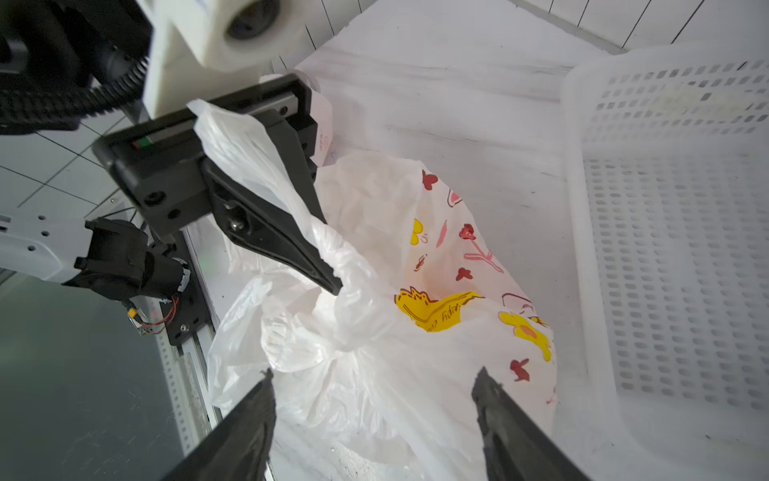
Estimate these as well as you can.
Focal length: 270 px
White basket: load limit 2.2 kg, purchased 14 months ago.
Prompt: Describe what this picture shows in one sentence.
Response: Robot grippers are working with a thin white plastic bag printed with red and yellow designs on a pale table, beside a white plastic basket with small holes.

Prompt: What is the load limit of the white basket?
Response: The white basket's load limit is 2.2 kg.

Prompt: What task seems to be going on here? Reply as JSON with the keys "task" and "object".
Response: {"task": "handling a plastic bag with robot grippers", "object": "white plastic bag with red and yellow prints"}

Prompt: How far does the TCP still need to travel forward to reach the level of the basket at x=666, y=208? I need it in centimetres.
Response: The basket at x=666, y=208: 24.6 centimeters.

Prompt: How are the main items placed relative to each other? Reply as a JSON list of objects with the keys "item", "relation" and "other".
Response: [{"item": "plastic bag", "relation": "on", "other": "table"}, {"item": "white basket", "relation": "on", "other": "table"}, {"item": "plastic bag", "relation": "next to", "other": "white basket"}]

